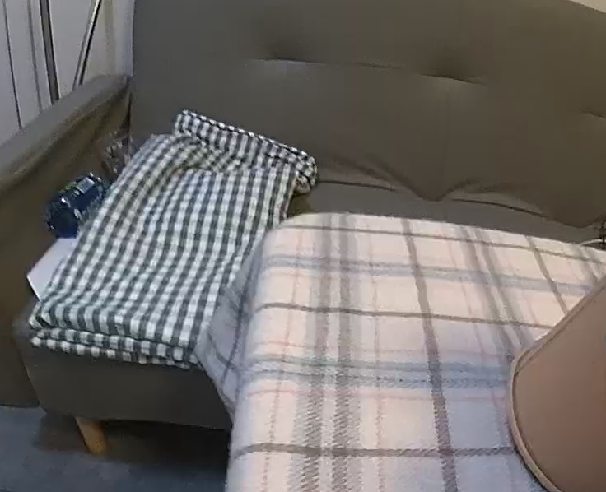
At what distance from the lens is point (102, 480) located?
68.8 centimetres

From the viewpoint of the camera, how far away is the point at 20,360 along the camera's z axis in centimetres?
59.7

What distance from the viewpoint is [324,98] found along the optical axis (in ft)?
2.938

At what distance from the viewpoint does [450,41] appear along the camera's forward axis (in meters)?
0.840

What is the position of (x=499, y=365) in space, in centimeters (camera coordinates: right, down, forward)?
(10.0, 5.7, 23.9)

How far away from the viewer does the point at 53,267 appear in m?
0.650

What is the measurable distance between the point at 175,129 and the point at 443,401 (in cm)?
79.2

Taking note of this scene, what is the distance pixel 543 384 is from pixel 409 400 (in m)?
0.062

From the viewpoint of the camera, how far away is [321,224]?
0.353 m

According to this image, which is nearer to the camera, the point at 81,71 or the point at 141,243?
the point at 141,243

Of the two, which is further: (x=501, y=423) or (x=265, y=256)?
(x=265, y=256)

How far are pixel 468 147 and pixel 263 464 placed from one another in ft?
2.752

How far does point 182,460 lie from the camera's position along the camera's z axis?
2.405 feet

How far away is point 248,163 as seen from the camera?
886 mm

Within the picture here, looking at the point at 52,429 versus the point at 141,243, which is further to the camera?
the point at 52,429

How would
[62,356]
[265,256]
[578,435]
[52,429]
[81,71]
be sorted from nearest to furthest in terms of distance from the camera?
[578,435]
[265,256]
[62,356]
[52,429]
[81,71]

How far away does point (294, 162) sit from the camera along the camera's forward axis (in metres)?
0.886

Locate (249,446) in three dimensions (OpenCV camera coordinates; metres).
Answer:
(-0.021, 0.078, 0.186)

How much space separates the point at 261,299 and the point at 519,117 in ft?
2.582

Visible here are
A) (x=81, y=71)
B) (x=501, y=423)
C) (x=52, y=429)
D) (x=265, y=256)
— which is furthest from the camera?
(x=81, y=71)

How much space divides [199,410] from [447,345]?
43.7 cm

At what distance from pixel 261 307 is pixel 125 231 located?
44.9 cm

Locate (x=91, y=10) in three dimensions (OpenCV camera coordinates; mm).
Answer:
(-426, -528, 933)
